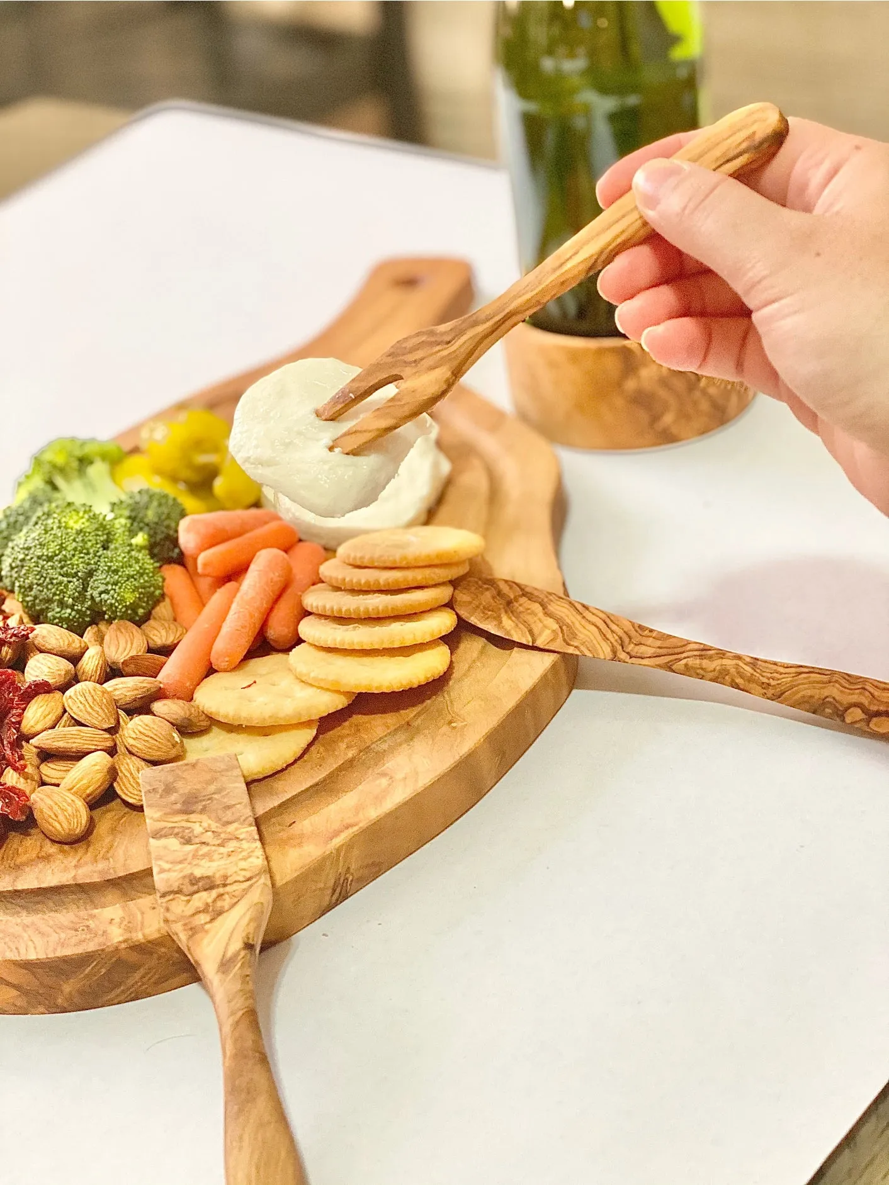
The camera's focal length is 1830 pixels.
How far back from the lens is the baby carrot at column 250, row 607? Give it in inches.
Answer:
22.6 inches.
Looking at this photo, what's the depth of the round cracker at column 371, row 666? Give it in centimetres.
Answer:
55.2 centimetres.
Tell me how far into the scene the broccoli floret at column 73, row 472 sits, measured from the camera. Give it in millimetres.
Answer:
650 millimetres.
